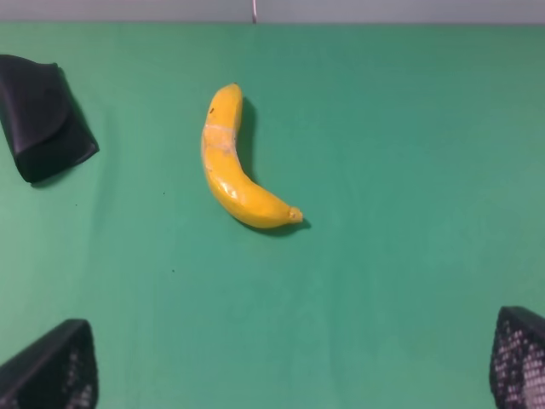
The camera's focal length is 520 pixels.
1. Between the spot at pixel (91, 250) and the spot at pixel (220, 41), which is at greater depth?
spot at pixel (220, 41)
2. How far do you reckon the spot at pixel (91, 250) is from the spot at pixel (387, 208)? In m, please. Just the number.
0.260
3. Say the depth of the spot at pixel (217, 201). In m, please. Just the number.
0.472
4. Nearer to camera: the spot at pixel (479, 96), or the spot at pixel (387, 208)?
spot at pixel (387, 208)
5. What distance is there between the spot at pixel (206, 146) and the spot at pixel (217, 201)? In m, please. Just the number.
0.050
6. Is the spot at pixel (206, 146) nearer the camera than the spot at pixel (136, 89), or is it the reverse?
spot at pixel (206, 146)
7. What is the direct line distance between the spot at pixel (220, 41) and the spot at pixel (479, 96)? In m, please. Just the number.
0.301
